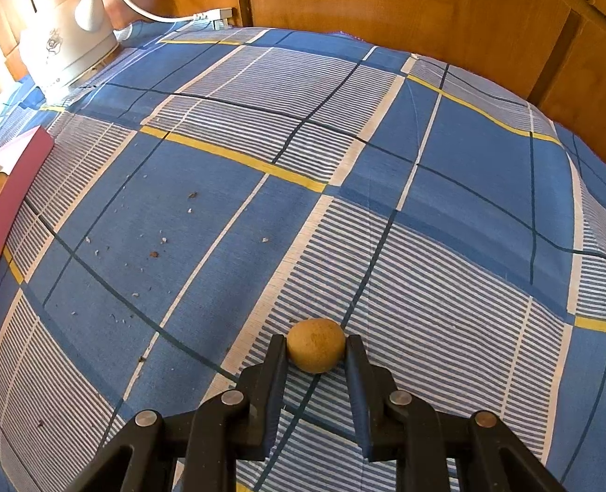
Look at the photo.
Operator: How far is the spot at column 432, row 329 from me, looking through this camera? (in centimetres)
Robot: I'd say 12.2 cm.
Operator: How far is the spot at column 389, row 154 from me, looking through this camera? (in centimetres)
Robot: I'd say 17.2 cm.
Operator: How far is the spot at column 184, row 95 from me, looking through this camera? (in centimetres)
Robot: I'd say 21.4 cm.
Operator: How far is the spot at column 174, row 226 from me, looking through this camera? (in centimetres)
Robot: I'd say 15.4 cm.
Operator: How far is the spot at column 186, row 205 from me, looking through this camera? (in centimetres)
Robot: I'd say 16.0 cm.
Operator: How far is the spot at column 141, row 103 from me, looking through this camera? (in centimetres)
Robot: I'd say 21.5 cm.
